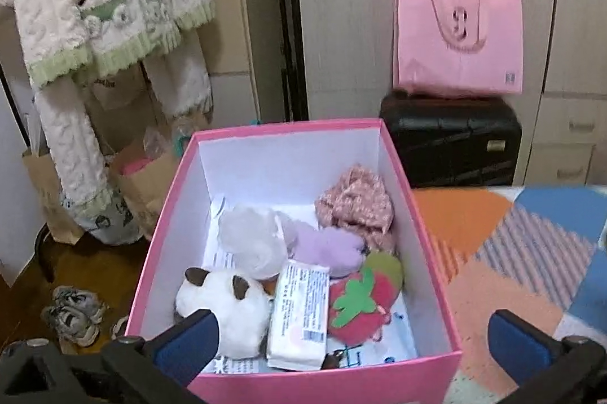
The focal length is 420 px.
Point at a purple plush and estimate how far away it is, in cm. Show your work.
Location: (328, 243)
Edge pixels: (294, 245), (364, 258)
Size in the image = √((364 − 294)² + (258 − 245)²) = 71 px
Real size ≈ 6.6 cm
Depth = focal length × real size ÷ size in the image = 420 × 6.6 ÷ 71 = 39.0 cm
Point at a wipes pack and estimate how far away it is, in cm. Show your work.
Location: (300, 313)
Edge pixels: (272, 313), (327, 319)
Size in the image = √((327 − 272)² + (319 − 313)²) = 55 px
Real size ≈ 4.1 cm
Depth = focal length × real size ÷ size in the image = 420 × 4.1 ÷ 55 = 31.3 cm
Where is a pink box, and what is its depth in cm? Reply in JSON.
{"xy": [322, 398], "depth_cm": 22.9}
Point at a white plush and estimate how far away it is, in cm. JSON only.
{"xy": [227, 302], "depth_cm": 30.0}
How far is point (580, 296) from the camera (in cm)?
37.3
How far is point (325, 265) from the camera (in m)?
0.380
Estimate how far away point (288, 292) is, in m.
0.319
